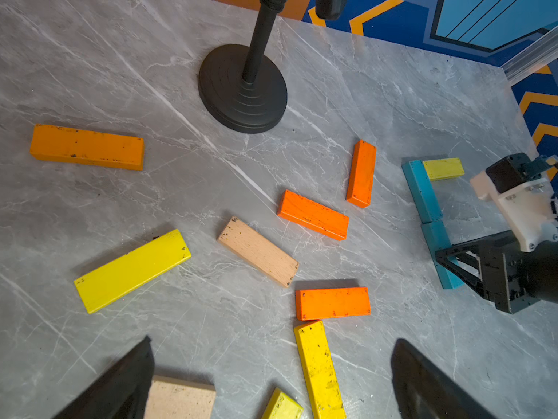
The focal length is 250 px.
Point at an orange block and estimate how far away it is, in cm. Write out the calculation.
Location: (86, 146)
Endpoints: (85, 164), (89, 131)
Span in the image = √((89 - 85)² + (164 - 131)²) = 33 px
Actual span ≈ 3.0 cm
Depth = focal length × actual span / span in the image = 250 × 3.0 / 33 = 22.7 cm
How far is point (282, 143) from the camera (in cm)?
32.2
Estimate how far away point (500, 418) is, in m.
0.33
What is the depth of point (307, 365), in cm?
24.8
